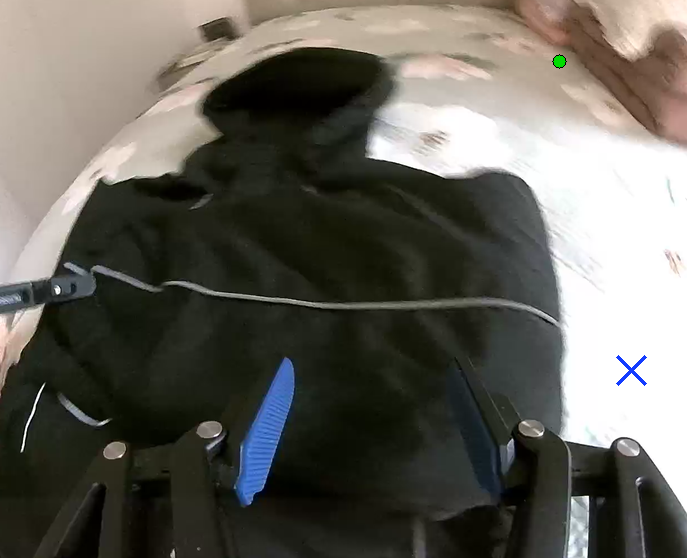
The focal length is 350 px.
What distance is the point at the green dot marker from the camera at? 22.5 inches from the camera.
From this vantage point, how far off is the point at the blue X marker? Somewhere near 7.3 inches.
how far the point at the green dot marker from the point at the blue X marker The distance is about 30.1 inches.
